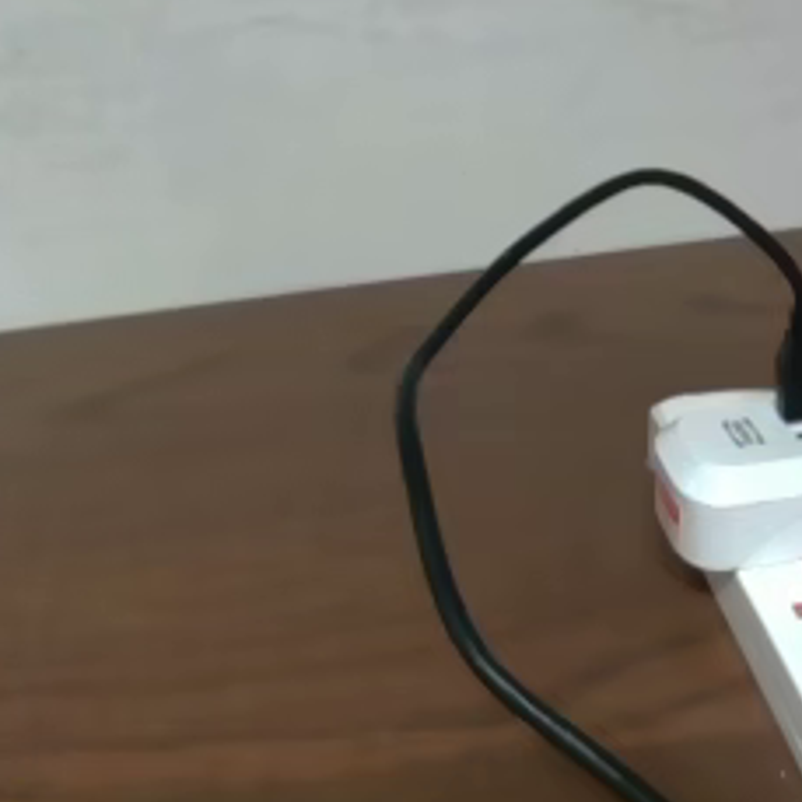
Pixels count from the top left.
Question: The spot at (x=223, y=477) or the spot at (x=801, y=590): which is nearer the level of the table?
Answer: the spot at (x=223, y=477)

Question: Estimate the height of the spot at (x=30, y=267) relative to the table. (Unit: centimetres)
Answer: 3.5cm

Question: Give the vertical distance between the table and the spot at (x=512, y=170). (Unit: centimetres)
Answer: 5.1cm

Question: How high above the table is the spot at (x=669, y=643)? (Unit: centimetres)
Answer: 0.0cm

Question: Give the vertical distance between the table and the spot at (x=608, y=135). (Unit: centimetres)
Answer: 6.3cm

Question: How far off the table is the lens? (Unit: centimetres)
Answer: 24.6cm

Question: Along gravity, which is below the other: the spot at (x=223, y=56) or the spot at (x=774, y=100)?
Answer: the spot at (x=774, y=100)

